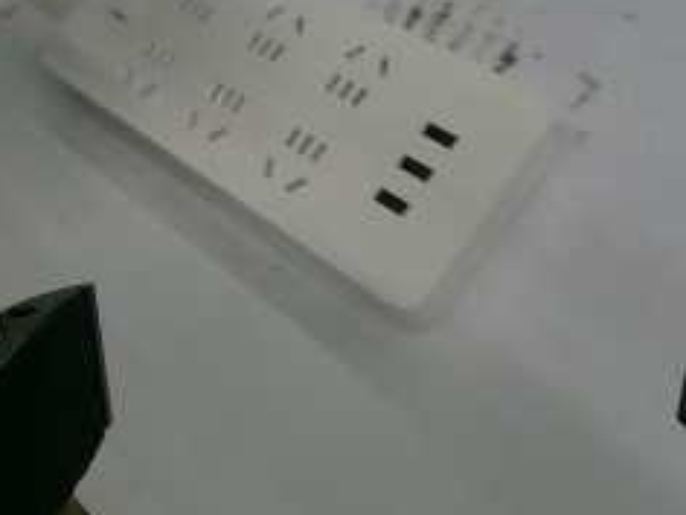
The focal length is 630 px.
- How much distance separates the camera from the strip at (321,112), in cm?
- Around 23.2 cm.
- Between the spot at (120,455) and the spot at (422,184), which is at greater depth?
- The spot at (120,455) is the farther one.
- How far is the spot at (449,330) from where the picture was taken, in cm?
- Roughly 22.3 cm.
- What distance separates the spot at (539,490) from the camera, in cm?
- That's 19.9 cm.
- Can you see whether the spot at (178,91) or the spot at (588,240) is farther from the camera?
- The more distant is the spot at (178,91).
- What's the camera's distance to the spot at (184,277), in cm?
- Its depth is about 26.1 cm.
